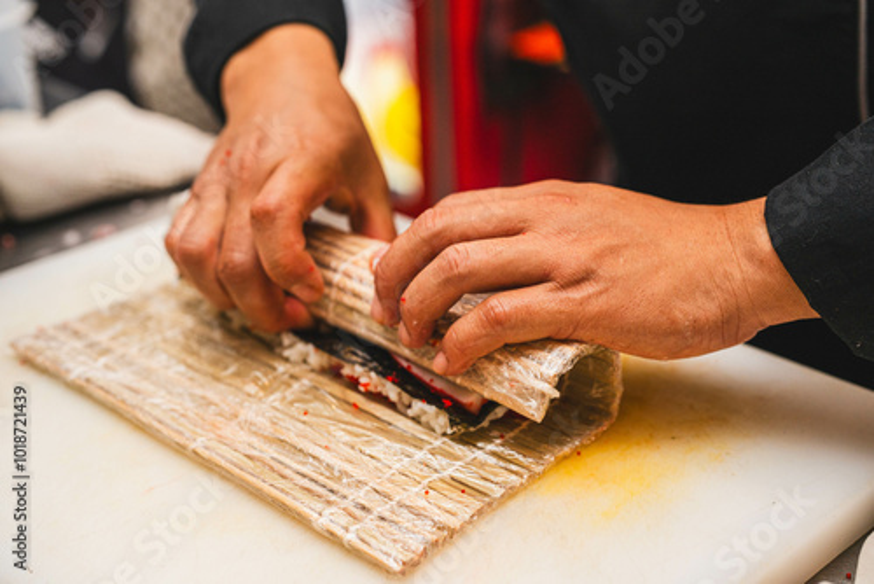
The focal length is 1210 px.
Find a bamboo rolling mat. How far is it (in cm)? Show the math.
Position in the image: (313, 427)
Edges: (14, 343), (539, 474)
Span in pixels = √((539 − 14)² + (474 − 343)²) = 541 px
True span ≈ 23.0 cm
Depth = focal length × true span / span in pixels = 1210 × 23.0 / 541 = 51.4 cm
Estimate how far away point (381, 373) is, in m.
0.541
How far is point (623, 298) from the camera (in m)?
0.473
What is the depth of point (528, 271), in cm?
48.2
